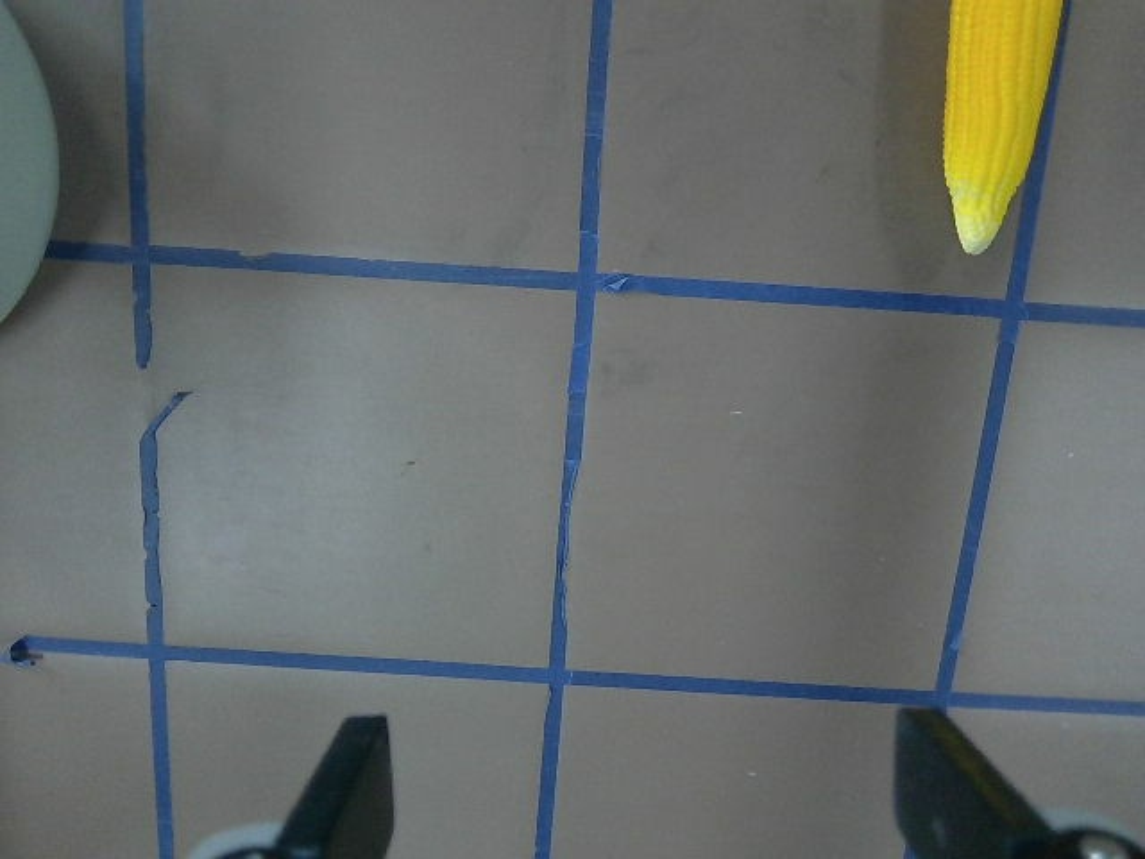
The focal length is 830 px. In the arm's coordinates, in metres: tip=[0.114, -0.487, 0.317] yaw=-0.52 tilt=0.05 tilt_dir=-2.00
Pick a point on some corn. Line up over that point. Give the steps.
Corn: at (997, 110)
Spot straight below the gripper: (599, 450)
Gap right in the image ~ 0.190 m
Gap up in the image ~ 0.167 m
Image right, in the arm's axes = (cos(yaw), sin(yaw)) = (cos(-0.52), sin(-0.52)) = (0.868, -0.497)
Image up, in the arm's axes = (-sin(yaw), cos(yaw)) = (0.497, 0.868)
Move = gap right * image right + gap up * image up = 0.190 * (0.868, -0.497) + 0.167 * (0.497, 0.868) = (0.248, 0.051) m
New position = tip + move = (0.114, -0.487) + (0.248, 0.051) = (0.362, -0.436) m
Length of the move = sqrt(0.248**2 + 0.051**2) = 0.253 m
Lined up to begin with (within 0.02 m)? 0.253 >= 0.02, so no
